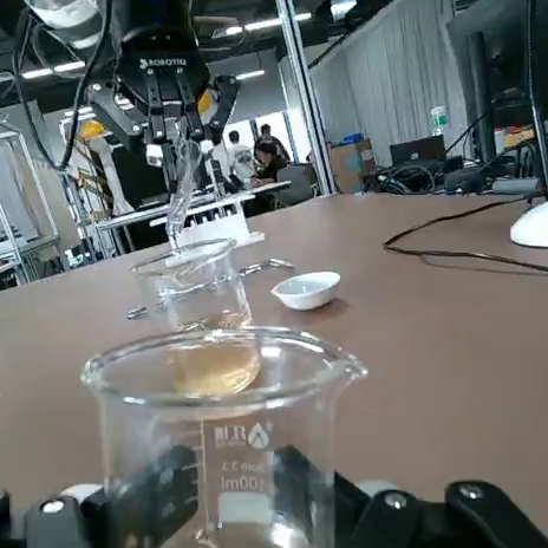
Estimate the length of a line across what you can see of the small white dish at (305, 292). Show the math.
Actual span ≈ 5.7 cm
Opposite edges: (280, 299), (338, 284)
Apparent span = sqrt((338 - 280)^2 + (299 - 284)^2) = 60 px
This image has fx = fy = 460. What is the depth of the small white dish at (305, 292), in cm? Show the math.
Depth = focal length * actual span / apparent span = 460 * 5.7 / 60 = 43.7 cm
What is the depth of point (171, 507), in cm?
9.8
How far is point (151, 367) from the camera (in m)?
0.135
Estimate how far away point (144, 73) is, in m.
0.400
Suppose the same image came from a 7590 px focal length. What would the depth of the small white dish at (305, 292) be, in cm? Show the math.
Depth = focal length * actual span / apparent span = 7590 * 5.7 / 60 = 721.0 cm
